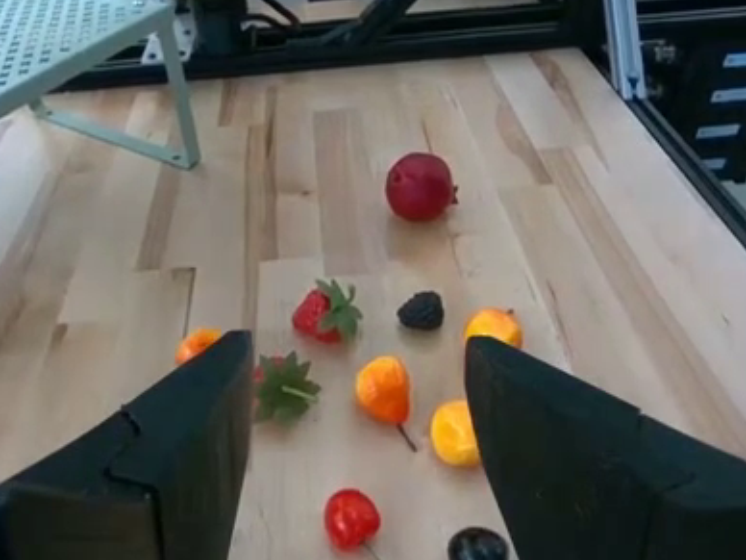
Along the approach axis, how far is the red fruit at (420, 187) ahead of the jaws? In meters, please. It's 0.315 meters.
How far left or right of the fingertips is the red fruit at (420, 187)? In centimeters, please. 6.8 centimeters right, more or less.
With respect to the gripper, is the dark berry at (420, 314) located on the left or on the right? Right, I think.
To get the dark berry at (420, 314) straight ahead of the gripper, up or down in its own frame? It's down in the gripper's frame.
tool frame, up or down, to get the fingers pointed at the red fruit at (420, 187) Move down.
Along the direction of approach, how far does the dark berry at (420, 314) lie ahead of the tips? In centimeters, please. 23.3 centimeters from the fingertips.
